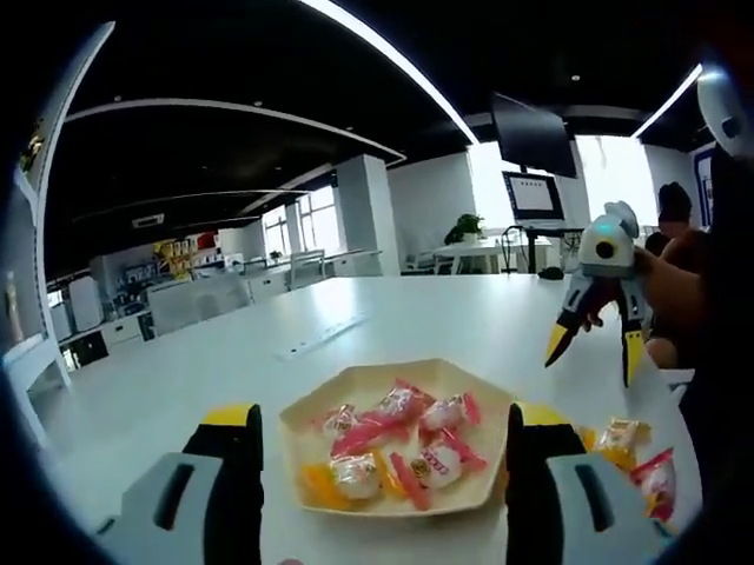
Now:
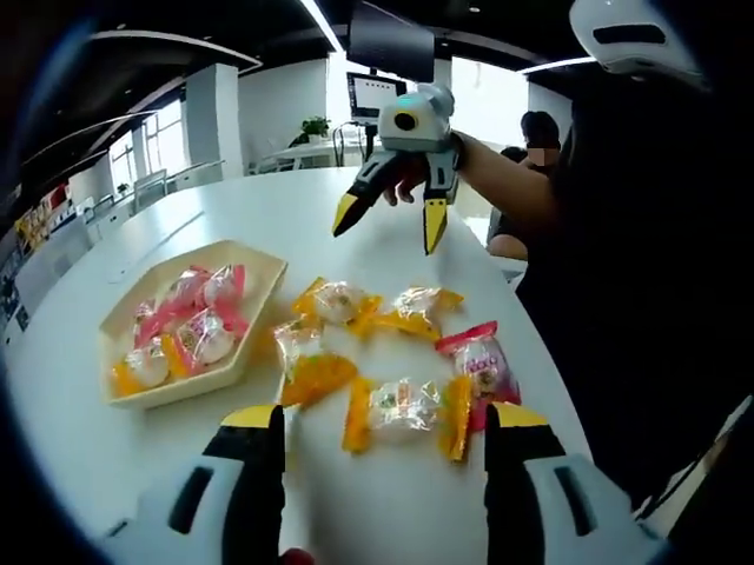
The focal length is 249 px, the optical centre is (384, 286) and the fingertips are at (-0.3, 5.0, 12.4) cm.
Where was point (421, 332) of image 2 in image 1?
[623, 464]
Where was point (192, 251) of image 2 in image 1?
[399, 364]
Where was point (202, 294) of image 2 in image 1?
[424, 418]
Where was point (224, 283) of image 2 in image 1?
[454, 412]
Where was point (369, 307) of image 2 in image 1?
[585, 443]
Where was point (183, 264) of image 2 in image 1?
[386, 374]
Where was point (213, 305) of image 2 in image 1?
[444, 434]
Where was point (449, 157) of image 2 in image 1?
[638, 282]
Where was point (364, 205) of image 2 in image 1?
[570, 335]
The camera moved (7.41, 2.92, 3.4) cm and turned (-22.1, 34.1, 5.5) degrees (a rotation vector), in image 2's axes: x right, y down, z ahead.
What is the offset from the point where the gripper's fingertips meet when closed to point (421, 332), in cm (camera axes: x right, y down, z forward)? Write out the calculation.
Match in image 1: (623, 464)
Lens distortion: too large to triangulate
Estimated depth ~ 16.3 cm
Right of the camera = (x - centre x) * depth / focal length = (421 - 384) * 16.3 / 249 = 2.4 cm
Down from the camera = (y - centre y) * depth / focal length = (332 - 286) * 16.3 / 249 = 3.0 cm
Offset = (right, down, depth) - fingertips = (2.4, 3.0, 16.3) - (-0.3, 5.0, 12.4) = (2.7, -2.0, 3.9) cm
Would the fingertips close on that exact spot? no
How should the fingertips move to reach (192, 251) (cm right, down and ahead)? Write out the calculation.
Match in image 1: (399, 364)
Lens distortion: too large to triangulate
Estimated depth ~ 22.0 cm
Right of the camera ~ -22.0 cm
Down from the camera ~ -4.1 cm
Offset = (right, down, depth) - fingertips = (-22.0, -4.1, 22.0) - (-0.3, 5.0, 12.4) = (-21.7, -9.1, 9.6) cm
Would the fingertips close on that exact spot? no
